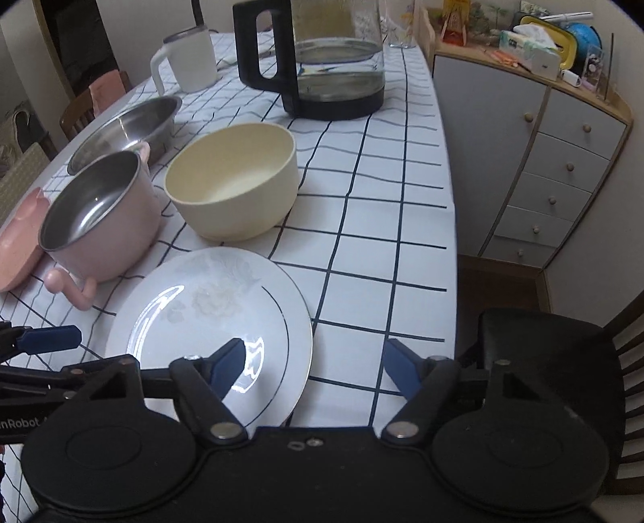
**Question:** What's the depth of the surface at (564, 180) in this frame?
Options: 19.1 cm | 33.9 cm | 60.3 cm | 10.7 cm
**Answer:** 60.3 cm

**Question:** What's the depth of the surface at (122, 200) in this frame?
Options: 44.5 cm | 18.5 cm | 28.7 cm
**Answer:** 18.5 cm

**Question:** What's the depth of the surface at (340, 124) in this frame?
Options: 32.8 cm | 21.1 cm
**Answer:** 32.8 cm

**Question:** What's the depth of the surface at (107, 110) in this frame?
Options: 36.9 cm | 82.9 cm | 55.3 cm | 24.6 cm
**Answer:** 55.3 cm

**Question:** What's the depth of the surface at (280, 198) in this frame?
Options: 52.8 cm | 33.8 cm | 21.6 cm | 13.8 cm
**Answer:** 21.6 cm

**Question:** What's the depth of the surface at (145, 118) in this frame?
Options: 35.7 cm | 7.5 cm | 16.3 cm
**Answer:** 35.7 cm

